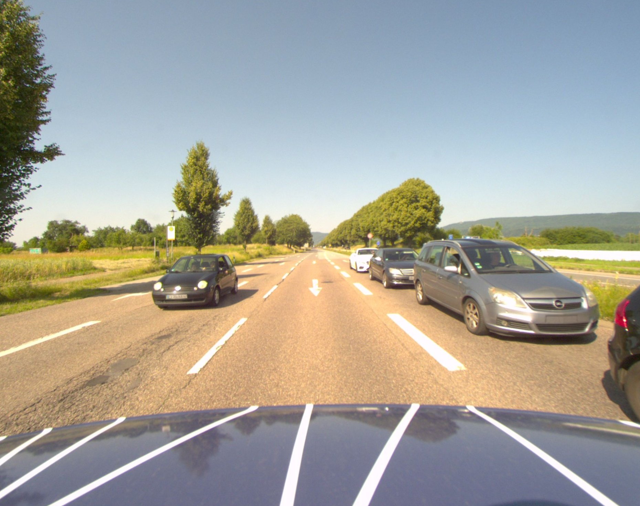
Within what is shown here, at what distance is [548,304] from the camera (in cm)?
461

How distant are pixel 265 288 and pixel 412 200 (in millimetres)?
60747

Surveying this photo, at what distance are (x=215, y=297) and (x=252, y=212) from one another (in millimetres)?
41995

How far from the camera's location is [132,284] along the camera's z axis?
16.0 m

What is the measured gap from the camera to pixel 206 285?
26.7 ft

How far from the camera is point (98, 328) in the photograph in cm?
683

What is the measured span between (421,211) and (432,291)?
202ft

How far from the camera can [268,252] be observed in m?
67.0

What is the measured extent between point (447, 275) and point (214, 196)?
25843 mm

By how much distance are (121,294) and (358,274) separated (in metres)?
11.6

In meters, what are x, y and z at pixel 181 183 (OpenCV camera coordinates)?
(-12.39, -6.25, 27.69)

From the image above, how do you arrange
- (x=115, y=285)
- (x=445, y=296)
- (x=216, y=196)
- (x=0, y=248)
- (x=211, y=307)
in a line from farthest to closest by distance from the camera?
1. (x=216, y=196)
2. (x=115, y=285)
3. (x=0, y=248)
4. (x=211, y=307)
5. (x=445, y=296)

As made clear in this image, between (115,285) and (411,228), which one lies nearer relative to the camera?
(115,285)

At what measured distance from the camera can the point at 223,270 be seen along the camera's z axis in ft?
35.1

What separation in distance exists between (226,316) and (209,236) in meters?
22.7

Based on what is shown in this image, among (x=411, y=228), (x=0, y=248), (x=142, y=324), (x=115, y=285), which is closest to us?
(x=142, y=324)

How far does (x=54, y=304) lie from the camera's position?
409 inches

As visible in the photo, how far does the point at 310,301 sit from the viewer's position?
944 centimetres

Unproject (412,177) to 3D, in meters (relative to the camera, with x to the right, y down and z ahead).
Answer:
(21.34, -17.33, 72.65)

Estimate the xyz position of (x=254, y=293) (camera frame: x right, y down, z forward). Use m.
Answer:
(-2.42, 1.51, 11.62)

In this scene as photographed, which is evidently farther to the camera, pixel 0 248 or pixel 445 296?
pixel 0 248

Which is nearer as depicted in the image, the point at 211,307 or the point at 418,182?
the point at 211,307

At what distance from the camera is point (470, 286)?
5.46 meters
